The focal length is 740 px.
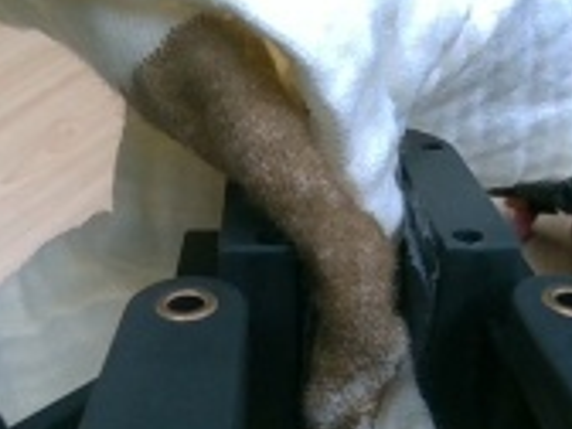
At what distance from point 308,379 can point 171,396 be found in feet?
0.095

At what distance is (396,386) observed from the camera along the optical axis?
0.088 m

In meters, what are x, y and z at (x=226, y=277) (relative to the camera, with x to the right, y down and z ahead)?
(-0.007, 0.007, 0.084)

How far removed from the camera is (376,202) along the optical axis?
0.090 metres

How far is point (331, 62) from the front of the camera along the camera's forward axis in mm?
84

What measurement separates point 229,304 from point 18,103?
1.462ft

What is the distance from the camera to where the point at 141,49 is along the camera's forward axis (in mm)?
88

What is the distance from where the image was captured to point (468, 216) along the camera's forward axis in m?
0.088

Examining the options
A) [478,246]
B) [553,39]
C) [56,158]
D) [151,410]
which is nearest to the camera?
[151,410]

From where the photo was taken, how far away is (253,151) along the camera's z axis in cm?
8.7

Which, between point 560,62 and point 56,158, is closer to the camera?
point 560,62

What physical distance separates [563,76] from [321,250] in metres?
0.065

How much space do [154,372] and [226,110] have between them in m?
0.034

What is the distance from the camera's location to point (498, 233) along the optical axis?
8.4cm

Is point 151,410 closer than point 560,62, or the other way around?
point 151,410

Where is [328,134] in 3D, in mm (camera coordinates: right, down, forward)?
(5, -9, 87)

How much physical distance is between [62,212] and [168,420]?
0.384 metres

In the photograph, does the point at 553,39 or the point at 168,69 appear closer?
the point at 168,69

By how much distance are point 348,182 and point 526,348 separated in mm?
28

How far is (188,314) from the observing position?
0.075 metres

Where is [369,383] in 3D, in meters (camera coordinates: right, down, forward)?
(0.010, 0.020, 0.087)

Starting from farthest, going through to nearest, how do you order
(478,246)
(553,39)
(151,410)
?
(553,39)
(478,246)
(151,410)

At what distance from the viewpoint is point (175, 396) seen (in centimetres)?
6.3
